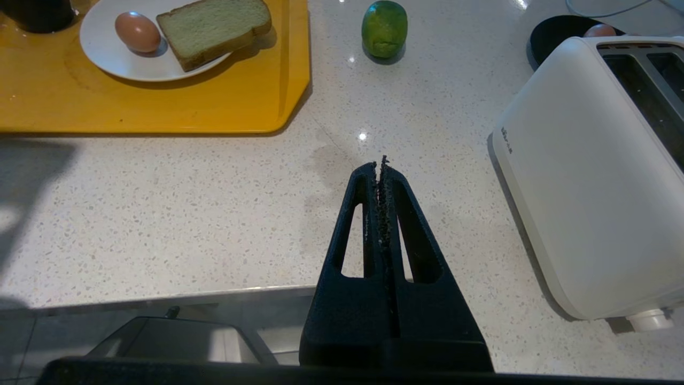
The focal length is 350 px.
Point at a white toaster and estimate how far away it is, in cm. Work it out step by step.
Pixel: (582, 176)
Edge pixels: (587, 37), (587, 319)
Apparent size = 319 − 37 = 282 px
Real size ≈ 24.2 cm
Distance = focal length × real size / apparent size = 350 × 24.2 / 282 = 30.0 cm
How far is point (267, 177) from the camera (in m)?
0.375
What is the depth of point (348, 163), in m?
0.395
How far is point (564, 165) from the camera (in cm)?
30.2
